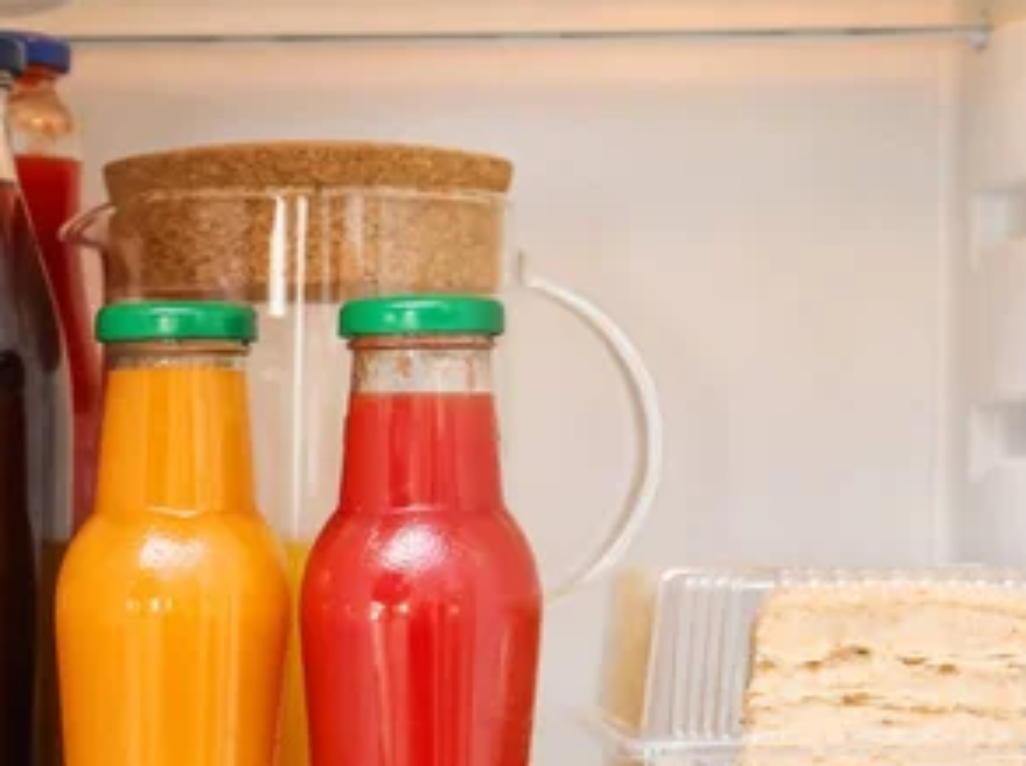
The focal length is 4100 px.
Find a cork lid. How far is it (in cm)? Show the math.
Pixel: (306, 222)
Endpoints: (113, 225), (502, 218)
Size in the image = √((502 - 113)² + (225 - 218)²) = 389 px
Physical size ≈ 11.7 cm
Distance = focal length · physical size / size in the image = 4100 · 11.7 / 389 = 123.3 cm
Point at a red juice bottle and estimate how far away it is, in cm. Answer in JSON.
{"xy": [418, 655], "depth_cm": 116.4}
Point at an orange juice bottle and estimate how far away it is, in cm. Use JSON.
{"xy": [169, 655], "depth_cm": 116.9}
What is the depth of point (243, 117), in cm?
139.1
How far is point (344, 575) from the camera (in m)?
1.17
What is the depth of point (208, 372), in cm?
118.4
